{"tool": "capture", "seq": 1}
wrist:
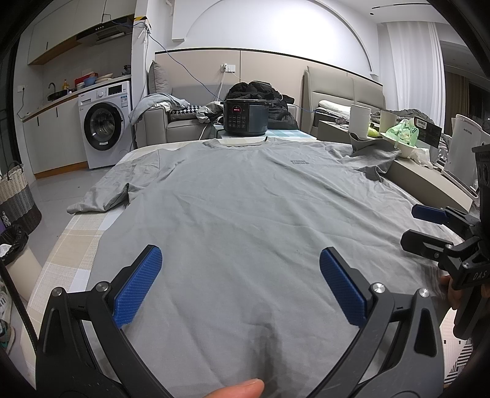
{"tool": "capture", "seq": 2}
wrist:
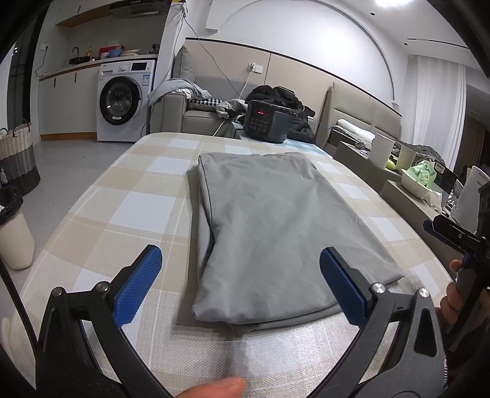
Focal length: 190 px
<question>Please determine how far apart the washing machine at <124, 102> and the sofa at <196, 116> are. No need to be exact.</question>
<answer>~34 in</answer>
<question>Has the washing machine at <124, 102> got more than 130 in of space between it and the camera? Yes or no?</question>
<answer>No</answer>
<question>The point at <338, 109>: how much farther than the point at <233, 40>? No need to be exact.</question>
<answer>~21 in</answer>
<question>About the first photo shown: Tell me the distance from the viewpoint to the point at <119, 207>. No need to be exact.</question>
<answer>~12 in</answer>
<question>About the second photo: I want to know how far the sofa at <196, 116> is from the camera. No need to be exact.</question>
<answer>~62 in</answer>
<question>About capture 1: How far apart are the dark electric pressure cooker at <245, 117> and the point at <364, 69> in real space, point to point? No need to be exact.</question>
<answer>~127 in</answer>
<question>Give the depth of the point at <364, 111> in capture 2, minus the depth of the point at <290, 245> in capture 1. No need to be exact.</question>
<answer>87 in</answer>
